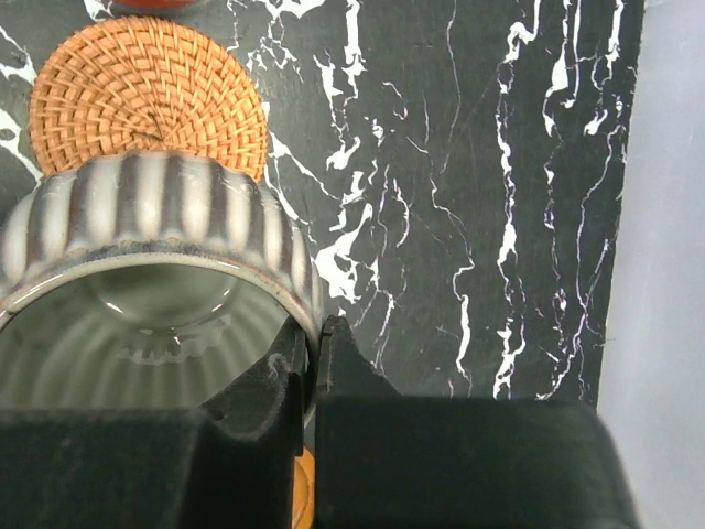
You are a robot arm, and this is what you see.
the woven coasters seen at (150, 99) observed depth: 206mm
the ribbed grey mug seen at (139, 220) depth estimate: 100mm
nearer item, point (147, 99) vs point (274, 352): Point (274, 352)
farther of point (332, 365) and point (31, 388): Point (31, 388)
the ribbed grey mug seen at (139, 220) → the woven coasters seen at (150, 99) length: 130mm
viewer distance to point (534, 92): 300mm
